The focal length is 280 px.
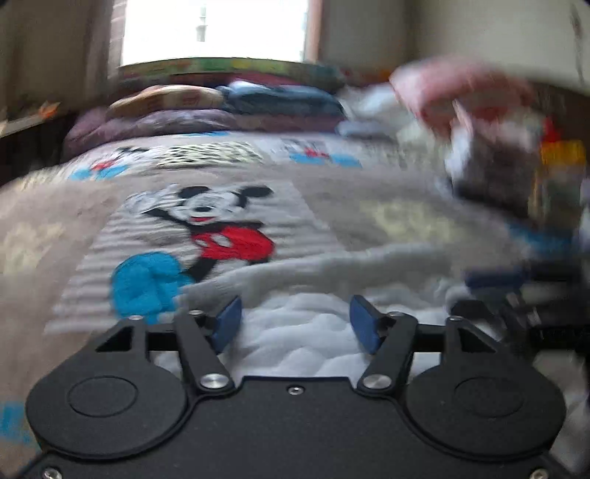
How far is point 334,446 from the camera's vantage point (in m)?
0.04

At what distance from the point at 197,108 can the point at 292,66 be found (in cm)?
69.7

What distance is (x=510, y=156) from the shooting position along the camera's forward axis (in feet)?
1.43

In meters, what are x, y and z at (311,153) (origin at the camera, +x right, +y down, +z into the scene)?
(0.040, -0.224, 0.716)

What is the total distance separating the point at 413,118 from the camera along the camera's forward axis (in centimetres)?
107.8

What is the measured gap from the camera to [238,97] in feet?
3.57

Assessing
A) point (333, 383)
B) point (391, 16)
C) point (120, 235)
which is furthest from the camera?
point (391, 16)

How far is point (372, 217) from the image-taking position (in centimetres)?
37.6

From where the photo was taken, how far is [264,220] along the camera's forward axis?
337 mm

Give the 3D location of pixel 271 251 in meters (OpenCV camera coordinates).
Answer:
(-0.025, 0.015, 0.276)

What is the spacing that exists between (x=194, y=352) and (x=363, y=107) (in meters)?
1.44

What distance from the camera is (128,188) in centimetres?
44.2

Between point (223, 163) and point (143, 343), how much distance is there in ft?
1.85

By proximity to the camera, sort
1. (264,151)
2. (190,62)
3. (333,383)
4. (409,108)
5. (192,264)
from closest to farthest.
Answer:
1. (333,383)
2. (192,264)
3. (264,151)
4. (409,108)
5. (190,62)

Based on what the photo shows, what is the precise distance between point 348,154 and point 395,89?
27.67 inches

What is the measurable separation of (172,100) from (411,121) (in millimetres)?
1096

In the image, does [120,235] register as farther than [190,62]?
No

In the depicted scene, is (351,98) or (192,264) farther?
(351,98)

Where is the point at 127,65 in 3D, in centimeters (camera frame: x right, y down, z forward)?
(-96.7, -98.2, 111.0)

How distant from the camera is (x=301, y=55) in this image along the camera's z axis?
1.53m

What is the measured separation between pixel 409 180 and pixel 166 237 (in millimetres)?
499

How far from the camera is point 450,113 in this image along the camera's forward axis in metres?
0.84

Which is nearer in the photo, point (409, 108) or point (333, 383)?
point (333, 383)
